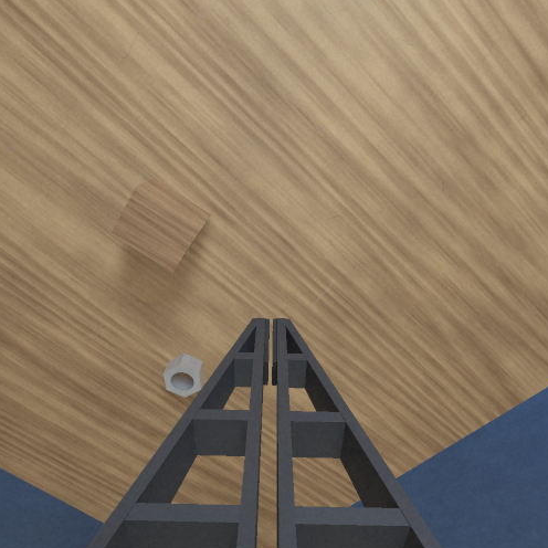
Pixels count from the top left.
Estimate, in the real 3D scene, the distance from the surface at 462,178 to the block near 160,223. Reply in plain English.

That's roughly 17.3 cm.

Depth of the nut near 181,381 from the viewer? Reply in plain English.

I'd estimate 26.5 cm.

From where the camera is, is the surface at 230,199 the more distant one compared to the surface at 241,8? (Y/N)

Y

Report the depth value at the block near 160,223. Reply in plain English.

Roughly 18.8 cm.

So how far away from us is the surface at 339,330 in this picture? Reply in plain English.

Roughly 24.8 cm.

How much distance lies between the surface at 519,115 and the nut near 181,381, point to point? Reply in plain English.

Best guess: 27.3 cm.

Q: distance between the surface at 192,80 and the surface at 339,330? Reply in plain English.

approx 18.1 cm

